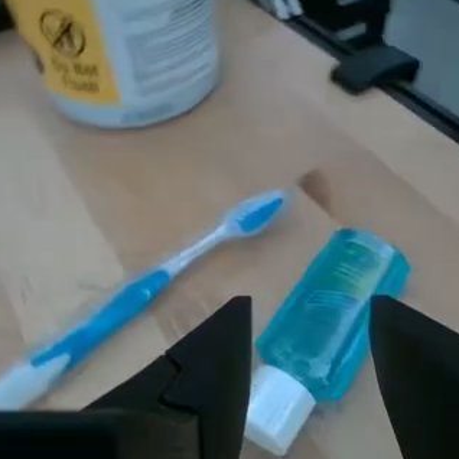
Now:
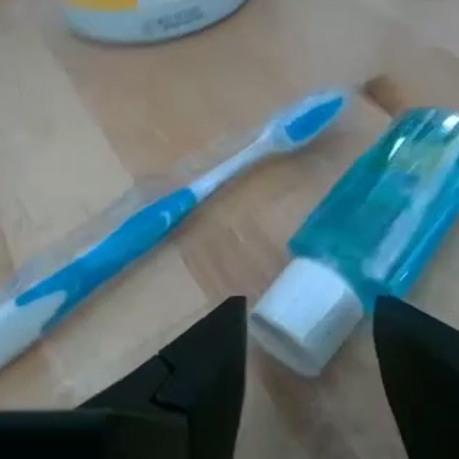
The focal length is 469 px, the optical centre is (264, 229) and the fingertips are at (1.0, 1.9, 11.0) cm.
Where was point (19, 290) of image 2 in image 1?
[31, 354]
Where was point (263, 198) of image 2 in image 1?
[222, 276]
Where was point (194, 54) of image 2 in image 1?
[164, 142]
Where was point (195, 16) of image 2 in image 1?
[166, 110]
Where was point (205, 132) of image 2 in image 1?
[176, 215]
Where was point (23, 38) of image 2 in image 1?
[15, 115]
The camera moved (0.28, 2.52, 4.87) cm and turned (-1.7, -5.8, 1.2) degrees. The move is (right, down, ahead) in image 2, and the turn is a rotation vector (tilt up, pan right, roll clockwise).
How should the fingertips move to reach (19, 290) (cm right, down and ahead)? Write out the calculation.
Match in image 1: (31, 354)
Lens distortion: small
Without the rotation = (31, 354) rotated by (1.7, 5.8, -1.2) degrees = (91, 338)
Shift in x = 91 - 19 = 72 px
Pixels from centre = 91 - 264 = -173 px
Depth = (focal length × move right - pixels from centre × move ahead) / shift = (469 × 0.28 - (-173) × 4.87) / 72 = (131.32 - (-842.51)) / 72 = 973.83 / 72 = 13.5 cm
Right of the camera = (x - centre x) × depth / focal length = (19 - 264) × 13.5 / 469 = -7.1 cm
Down from the camera = (y - centre y) × depth / focal length = (290 - 229) × 13.5 / 469 = 1.8 cm
From the fingertips = (right, down, depth) - fingertips = (-7.1, 1.8, 13.5) - (1.0, 1.9, 11.0) = (-8.1, -0.1, 2.5) cm
Between the fingers? no
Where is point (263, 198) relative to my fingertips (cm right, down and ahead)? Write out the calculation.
Match in image 1: (222, 276)
Lens distortion: small
Without the rotation = (222, 276) rotated by (1.7, 5.8, -1.2) degrees = (270, 262)
Shift in y = 262 - 198 = 64 px
Pixels from centre = 262 - 229 = 33 px
Depth = (focal length × move down - pixels from centre × move ahead) / shift = (469 × 2.52 - 33 × 4.87) / 64 = (1181.88 - 160.71) / 64 = 1021.17 / 64 = 16.0 cm
Right of the camera = (x - centre x) × depth / focal length = (263 - 264) × 16.0 / 469 = 0.0 cm
Down from the camera = (y - centre y) × depth / focal length = (198 - 229) × 16.0 / 469 = -1.1 cm
From the fingertips = (right, down, depth) - fingertips = (0.0, -1.1, 16.0) - (1.0, 1.9, 11.0) = (-1.0, -3.0, 5.0) cm
Between the fingers? no
